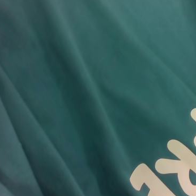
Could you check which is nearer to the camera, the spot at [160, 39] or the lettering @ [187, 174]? lettering @ [187, 174]
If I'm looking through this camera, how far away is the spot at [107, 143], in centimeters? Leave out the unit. 25.0
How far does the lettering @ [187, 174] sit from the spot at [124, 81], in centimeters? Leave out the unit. 9.4
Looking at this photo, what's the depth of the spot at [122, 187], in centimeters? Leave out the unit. 24.1
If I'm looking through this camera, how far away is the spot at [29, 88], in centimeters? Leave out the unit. 25.1
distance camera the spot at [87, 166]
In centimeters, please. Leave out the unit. 24.2
